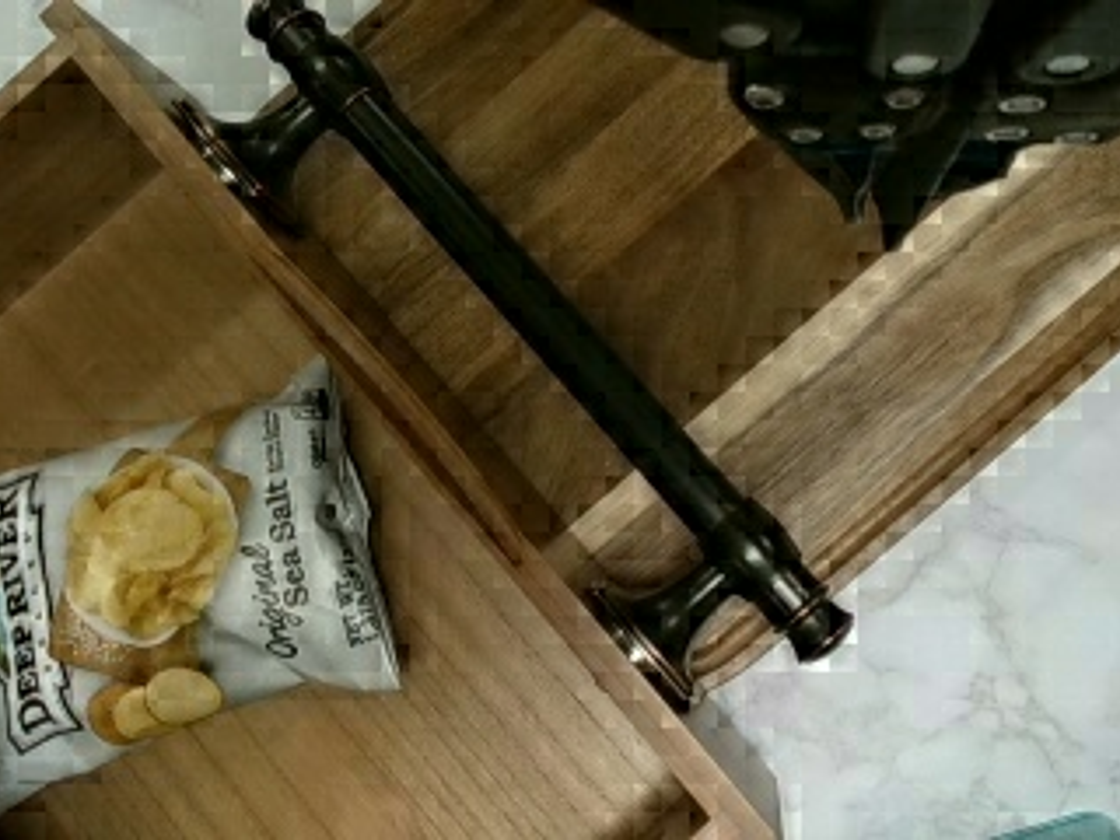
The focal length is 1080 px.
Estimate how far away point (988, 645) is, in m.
0.441
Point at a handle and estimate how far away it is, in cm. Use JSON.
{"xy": [544, 344], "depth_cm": 38.4}
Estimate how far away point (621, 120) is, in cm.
45.9
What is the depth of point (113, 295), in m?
0.449
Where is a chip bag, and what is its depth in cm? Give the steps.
Position in the image: (152, 586)
Edge pixels: (95, 449), (184, 725)
Span in pixels = √((184 - 95)² + (725 - 449)²) = 290 px
Actual span ≈ 10.9 cm
Depth = focal length × actual span / span in pixels = 1080 × 10.9 / 290 = 40.6 cm
